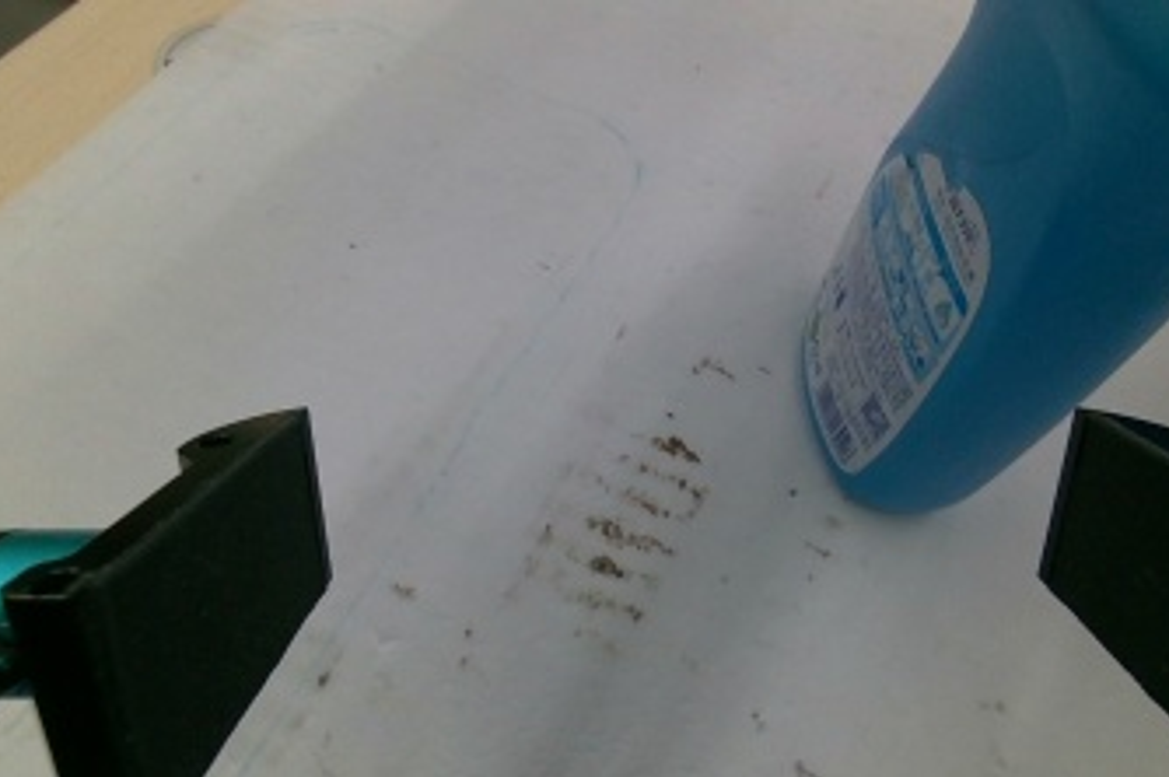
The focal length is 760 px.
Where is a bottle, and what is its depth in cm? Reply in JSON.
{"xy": [1125, 127], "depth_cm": 11.6}
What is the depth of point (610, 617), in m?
0.225
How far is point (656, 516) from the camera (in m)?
0.239
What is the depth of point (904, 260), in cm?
18.4
